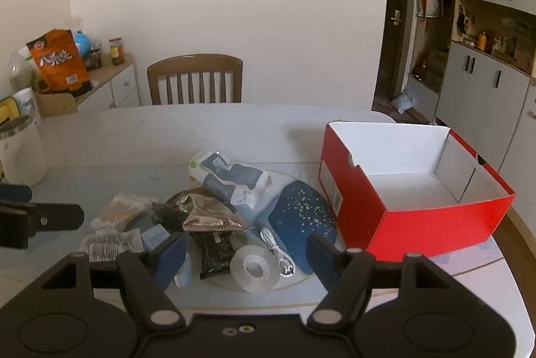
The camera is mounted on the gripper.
<question>Can the hand, opened 3 cm, get around the tape roll near (x=254, y=266)?
[1] No [2] Yes</question>
<answer>[1]</answer>
<question>What's the distance to the tape roll near (x=254, y=266) from the camera position?
[1] 30.9 cm [2] 44.7 cm</question>
<answer>[1]</answer>
<question>Which is nearest the camera out of the red shoebox near (x=404, y=189) and the orange bag near (x=61, y=65)?
[1] the orange bag [2] the red shoebox</question>
<answer>[2]</answer>
